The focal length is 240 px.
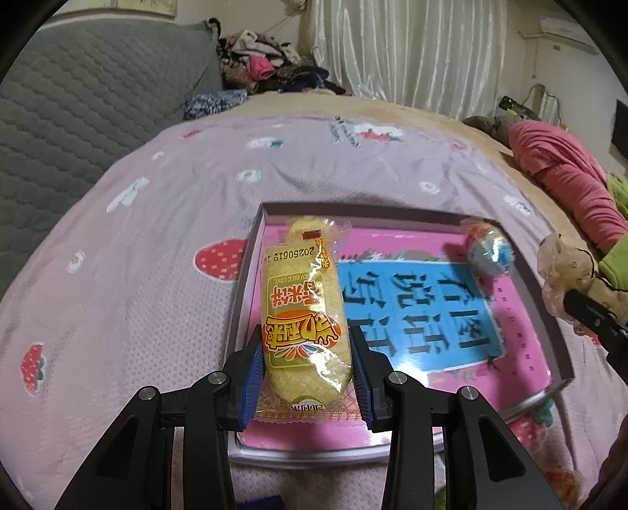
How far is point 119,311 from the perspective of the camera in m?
0.172

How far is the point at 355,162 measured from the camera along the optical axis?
0.369 metres

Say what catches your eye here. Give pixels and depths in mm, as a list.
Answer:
- wrapped ball-shaped sweet [491, 251]: 189 mm
- pink tray [353, 208]: 251 mm
- lilac strawberry-print blanket [157, 275]: 205 mm
- yellow snack packet [304, 310]: 104 mm

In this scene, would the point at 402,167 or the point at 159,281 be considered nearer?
the point at 159,281

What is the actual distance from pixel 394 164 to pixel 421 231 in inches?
7.02

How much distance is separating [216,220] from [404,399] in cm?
25.9

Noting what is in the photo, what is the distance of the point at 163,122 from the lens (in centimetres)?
64.6

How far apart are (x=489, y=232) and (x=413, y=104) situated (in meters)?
2.492

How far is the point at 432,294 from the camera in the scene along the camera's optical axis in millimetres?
205

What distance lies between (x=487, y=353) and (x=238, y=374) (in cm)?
20.3

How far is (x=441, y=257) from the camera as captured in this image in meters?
0.238

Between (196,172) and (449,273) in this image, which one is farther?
(196,172)

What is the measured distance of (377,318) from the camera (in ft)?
0.621

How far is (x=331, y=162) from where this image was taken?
1.192 feet

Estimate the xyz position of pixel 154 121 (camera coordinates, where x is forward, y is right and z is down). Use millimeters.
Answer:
(594, -540, -511)

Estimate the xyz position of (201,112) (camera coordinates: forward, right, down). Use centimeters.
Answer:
(76.4, -44.5, -64.0)

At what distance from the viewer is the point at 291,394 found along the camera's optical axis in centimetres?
9.1

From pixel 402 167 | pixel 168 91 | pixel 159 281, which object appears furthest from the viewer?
pixel 168 91
